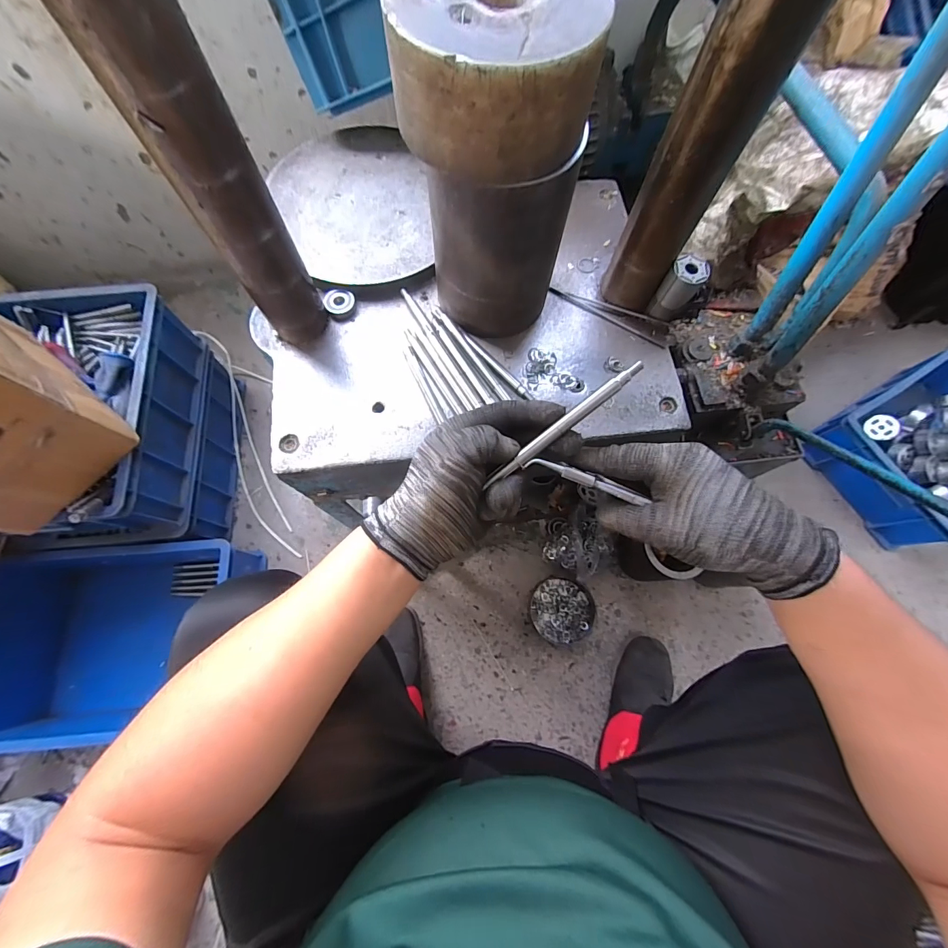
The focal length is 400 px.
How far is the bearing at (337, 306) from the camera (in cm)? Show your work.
Edges: (322, 301), (356, 301)
Actual size across the line of sight ≈ 4.0 cm
Size in the image = 356 - 322 = 34 px
Depth = focal length × actual size / size in the image = 400 × 4.0 / 34 = 47.1 cm
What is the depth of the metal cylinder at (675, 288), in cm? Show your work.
Edges: (699, 258), (661, 320)
Actual size across the line of sight ≈ 8.2 cm
Size in the image = √((699 - 661)² + (320 - 258)²) = 73 px
Depth = focal length × actual size / size in the image = 400 × 8.2 / 73 = 44.9 cm
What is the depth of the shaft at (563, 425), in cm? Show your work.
Edges: (484, 489), (642, 362)
Actual size across the line of sight ≈ 15.6 cm
Size in the image = √((642 - 484)² + (489 - 362)²) = 203 px
Depth = focal length × actual size / size in the image = 400 × 15.6 / 203 = 30.7 cm
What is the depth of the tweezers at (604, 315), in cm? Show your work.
Edges: (550, 287), (669, 346)
Actual size across the line of sight ≈ 15.9 cm
Size in the image = √((669 - 550)² + (346 - 287)²) = 133 px
Depth = focal length × actual size / size in the image = 400 × 15.9 / 133 = 47.8 cm
